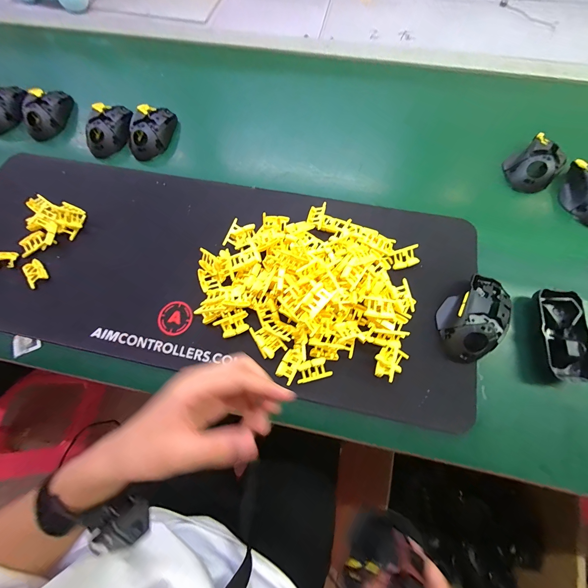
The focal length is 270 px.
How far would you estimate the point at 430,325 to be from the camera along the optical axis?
1.169 ft

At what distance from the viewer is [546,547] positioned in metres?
0.600

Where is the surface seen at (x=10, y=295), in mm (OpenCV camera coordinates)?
(-496, 2, 471)

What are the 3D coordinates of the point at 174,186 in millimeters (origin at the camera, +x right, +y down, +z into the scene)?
(-209, -189, 472)

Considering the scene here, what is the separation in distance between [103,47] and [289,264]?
803 mm

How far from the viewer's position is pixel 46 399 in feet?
3.339

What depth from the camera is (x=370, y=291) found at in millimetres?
346

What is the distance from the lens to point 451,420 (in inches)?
12.64

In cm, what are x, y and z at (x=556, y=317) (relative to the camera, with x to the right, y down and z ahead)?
(34.0, 3.1, 34.9)

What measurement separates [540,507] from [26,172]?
1.277m

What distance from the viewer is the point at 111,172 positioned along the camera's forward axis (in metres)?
0.470

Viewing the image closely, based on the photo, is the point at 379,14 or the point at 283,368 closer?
the point at 283,368

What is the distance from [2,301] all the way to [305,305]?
54.0cm

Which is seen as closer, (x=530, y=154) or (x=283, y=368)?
(x=283, y=368)

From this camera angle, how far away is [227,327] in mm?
360

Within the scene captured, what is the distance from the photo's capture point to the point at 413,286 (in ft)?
1.230

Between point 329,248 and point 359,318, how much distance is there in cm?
10.4

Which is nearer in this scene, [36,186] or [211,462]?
[211,462]

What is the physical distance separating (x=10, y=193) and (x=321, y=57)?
65.3 centimetres

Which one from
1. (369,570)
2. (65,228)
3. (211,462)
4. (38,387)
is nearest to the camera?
(211,462)

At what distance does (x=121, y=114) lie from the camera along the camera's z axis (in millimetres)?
503

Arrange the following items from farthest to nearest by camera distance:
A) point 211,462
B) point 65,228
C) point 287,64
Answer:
point 287,64
point 65,228
point 211,462

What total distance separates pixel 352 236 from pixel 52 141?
591 millimetres
